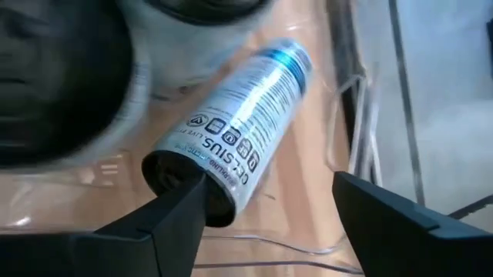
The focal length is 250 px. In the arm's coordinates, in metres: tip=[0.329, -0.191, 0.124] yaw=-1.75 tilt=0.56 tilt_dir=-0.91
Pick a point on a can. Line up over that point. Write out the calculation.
Can: pixel (221, 143)
Going straight down, the gripper lands at: (207, 165)
Error right in the picture ≈ -0.019 m (measured in the arm's xy plane; from this camera angle, the point appears right of the landing spot)
Error up in the picture ≈ 0.017 m
Picture right, in the arm's axes = (cos(yaw), sin(yaw)) = (cos(-1.75), sin(-1.75)) = (-0.178, -0.984)
Picture up, in the arm's axes = (-sin(yaw), cos(yaw)) = (0.984, -0.178)
Move = error right * picture right + error up * picture up = -0.019 * (-0.178, -0.984) + 0.017 * (0.984, -0.178) = (0.020, 0.016) m
Goal = tip + move = (0.329, -0.191) + (0.020, 0.016) = (0.349, -0.175) m
Length of the move = sqrt(0.020^2 + 0.016^2) = 0.026 m
Lined up before moving (within 0.02 m)? 0.026 >= 0.02, so no
